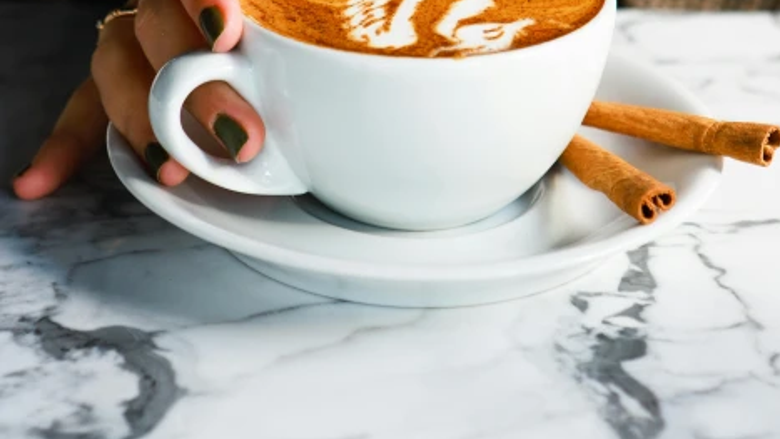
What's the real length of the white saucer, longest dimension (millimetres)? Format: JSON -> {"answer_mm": 143}
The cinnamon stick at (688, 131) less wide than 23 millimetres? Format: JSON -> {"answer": true}
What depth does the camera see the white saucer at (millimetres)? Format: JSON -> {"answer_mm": 449}
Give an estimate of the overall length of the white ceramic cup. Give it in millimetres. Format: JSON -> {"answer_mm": 106}
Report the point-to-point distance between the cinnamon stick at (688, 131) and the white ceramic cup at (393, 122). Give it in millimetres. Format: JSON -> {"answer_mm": 94}
